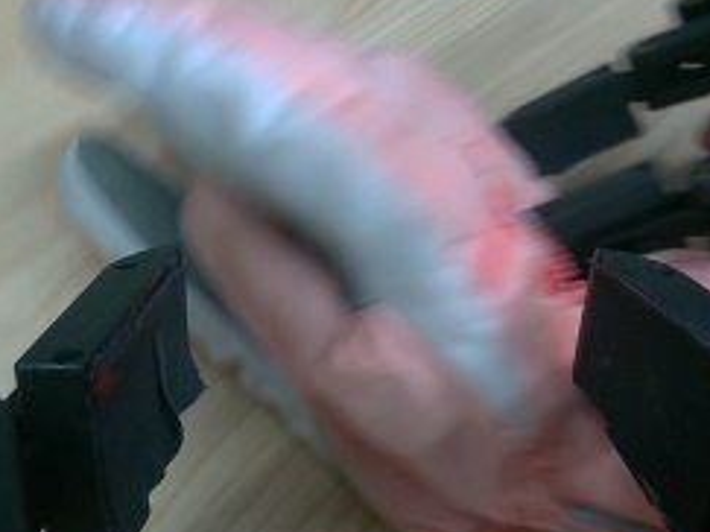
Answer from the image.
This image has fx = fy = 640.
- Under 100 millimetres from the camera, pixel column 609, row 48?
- No
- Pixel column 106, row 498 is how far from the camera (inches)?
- 2.8 inches
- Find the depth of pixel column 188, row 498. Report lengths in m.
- 0.154 metres
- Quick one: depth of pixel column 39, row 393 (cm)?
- 6.8 centimetres
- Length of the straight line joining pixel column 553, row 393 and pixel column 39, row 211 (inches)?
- 6.0 inches
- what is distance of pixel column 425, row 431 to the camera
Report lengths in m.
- 0.130 metres
